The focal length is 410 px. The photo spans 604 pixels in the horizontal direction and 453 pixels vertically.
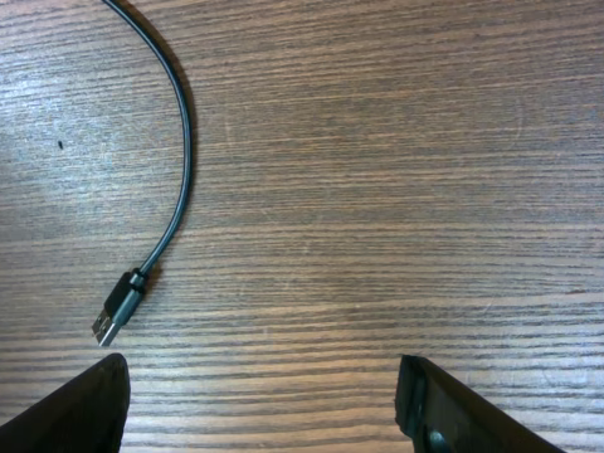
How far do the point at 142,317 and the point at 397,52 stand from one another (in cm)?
14.5

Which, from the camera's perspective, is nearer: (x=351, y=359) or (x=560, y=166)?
(x=560, y=166)

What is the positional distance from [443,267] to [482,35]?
0.267ft

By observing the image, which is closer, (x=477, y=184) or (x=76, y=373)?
(x=477, y=184)

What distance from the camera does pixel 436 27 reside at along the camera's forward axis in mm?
141

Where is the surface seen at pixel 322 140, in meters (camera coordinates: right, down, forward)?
(0.007, -0.032, 0.151)

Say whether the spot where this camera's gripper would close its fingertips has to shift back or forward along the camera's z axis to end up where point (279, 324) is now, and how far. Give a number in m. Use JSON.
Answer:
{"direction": "forward", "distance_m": 0.072}

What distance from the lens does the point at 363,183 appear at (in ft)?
0.502

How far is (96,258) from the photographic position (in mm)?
167

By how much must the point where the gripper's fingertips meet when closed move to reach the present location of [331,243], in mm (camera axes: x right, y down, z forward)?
(19, -28, 64)

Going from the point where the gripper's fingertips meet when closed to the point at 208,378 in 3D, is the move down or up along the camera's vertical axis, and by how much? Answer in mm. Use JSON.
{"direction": "down", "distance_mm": 31}

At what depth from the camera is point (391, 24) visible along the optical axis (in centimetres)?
14.2

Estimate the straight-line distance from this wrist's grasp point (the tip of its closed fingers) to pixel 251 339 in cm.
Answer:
7.7

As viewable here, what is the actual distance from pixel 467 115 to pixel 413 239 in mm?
48

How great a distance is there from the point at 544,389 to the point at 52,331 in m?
0.207

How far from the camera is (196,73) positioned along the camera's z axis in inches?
5.86

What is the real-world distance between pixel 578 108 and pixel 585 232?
0.043m

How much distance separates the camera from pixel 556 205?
0.150 m

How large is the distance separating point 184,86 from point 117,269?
0.081 metres

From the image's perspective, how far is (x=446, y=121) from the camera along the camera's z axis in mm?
147

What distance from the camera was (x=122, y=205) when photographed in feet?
0.529

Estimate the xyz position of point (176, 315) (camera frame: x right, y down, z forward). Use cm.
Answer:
(-5.3, 3.8, 17.0)

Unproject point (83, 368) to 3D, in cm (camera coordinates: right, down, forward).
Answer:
(-10.0, 6.5, 17.8)

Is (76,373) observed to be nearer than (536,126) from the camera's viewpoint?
No

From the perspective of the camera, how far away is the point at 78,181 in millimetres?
161
